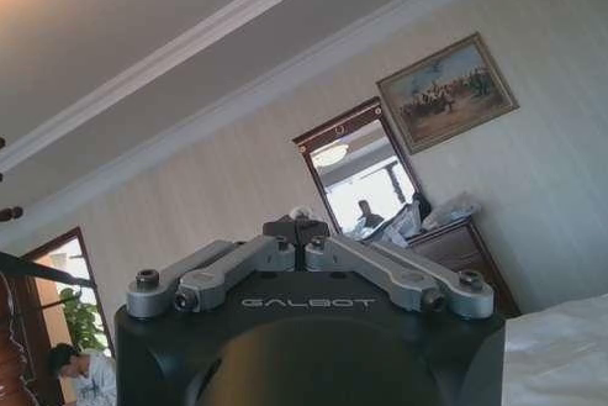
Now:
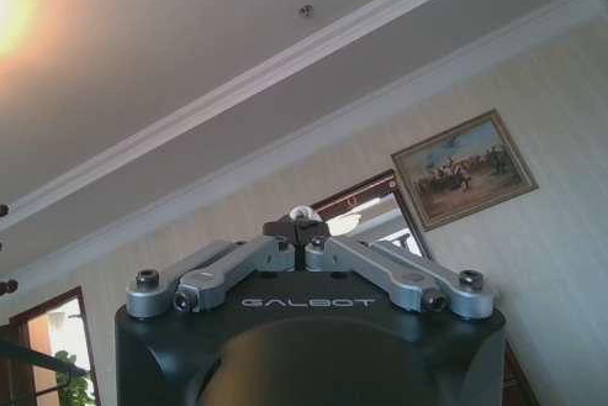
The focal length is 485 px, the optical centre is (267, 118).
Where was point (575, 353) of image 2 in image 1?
[550, 258]
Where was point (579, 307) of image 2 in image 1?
[555, 217]
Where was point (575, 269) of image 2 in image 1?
[552, 182]
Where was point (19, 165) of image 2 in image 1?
[6, 111]
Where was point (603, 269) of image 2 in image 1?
[579, 181]
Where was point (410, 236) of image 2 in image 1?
[397, 163]
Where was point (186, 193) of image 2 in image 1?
[176, 131]
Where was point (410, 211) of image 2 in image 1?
[396, 137]
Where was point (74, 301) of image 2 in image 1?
[74, 241]
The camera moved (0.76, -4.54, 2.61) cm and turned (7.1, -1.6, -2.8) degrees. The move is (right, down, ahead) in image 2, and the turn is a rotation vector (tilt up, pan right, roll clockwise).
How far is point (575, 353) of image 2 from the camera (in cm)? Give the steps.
In image 1: (550, 258)
Lens distortion: small
Without the rotation = (550, 258) rotated by (-7.1, 1.6, 2.8) degrees = (573, 344)
Disparity in y = 344 − 353 = -9 px, too small to triangulate
Depth by eye ≈ 291.0 cm
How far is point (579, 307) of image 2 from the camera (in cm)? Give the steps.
In image 1: (555, 217)
Lens distortion: small
Without the rotation = (555, 217) rotated by (-7.1, 1.6, 2.8) degrees = (578, 299)
Disparity in y = 299 − 307 = -8 px, too small to triangulate
Depth by eye ≈ 296.2 cm
